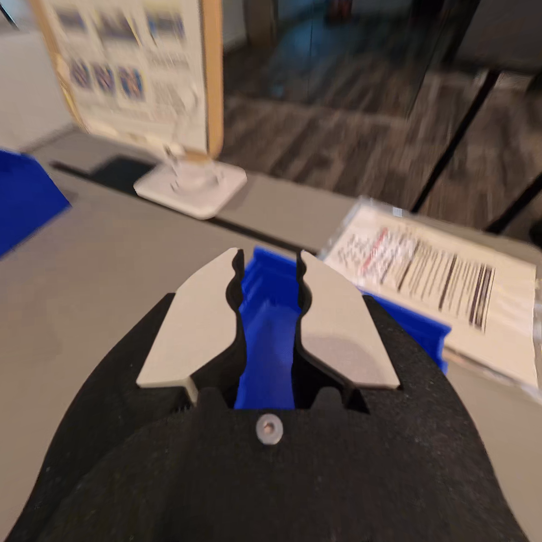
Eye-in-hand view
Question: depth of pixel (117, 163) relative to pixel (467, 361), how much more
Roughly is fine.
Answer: 0.32 meters.

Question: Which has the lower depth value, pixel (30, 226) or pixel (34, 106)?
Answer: Pixel (30, 226).

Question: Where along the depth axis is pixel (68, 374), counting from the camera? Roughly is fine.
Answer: 0.30 meters.

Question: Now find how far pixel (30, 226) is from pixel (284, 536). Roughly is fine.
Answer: 0.65 meters.

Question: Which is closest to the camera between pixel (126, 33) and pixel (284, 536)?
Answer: Pixel (284, 536).

